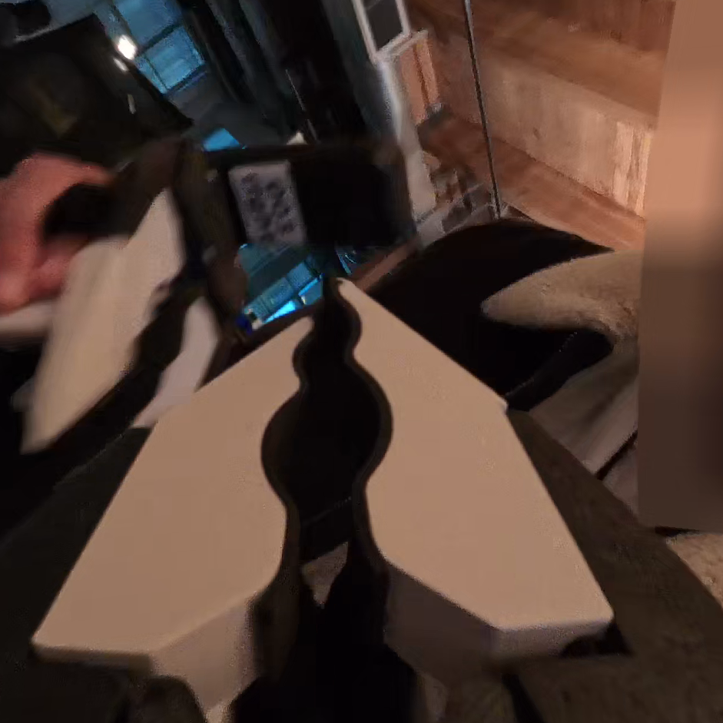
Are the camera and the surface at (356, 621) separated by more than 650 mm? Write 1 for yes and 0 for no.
0

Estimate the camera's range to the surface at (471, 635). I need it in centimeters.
about 6.7 cm

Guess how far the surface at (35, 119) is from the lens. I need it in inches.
about 45.7 in

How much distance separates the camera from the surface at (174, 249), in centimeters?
about 22.0 cm

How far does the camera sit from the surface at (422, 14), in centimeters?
about 438.3 cm

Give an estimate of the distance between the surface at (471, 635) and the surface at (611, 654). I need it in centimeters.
about 1.4 cm

